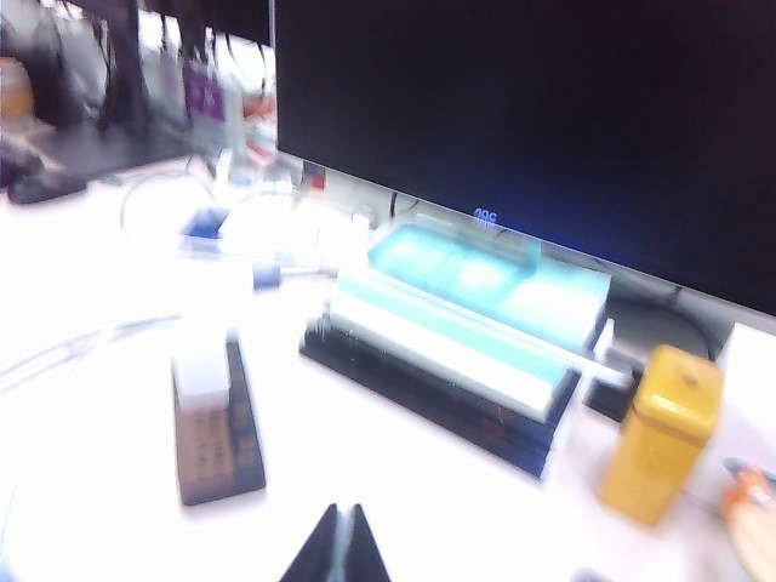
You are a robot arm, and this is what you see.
A ruler laid along the strip at pixel (216, 438) would read about one hundred twenty-six millimetres.
The 3D distance between the charger at pixel (203, 365) and the strip at pixel (216, 438) comes to sixty-seven millimetres.
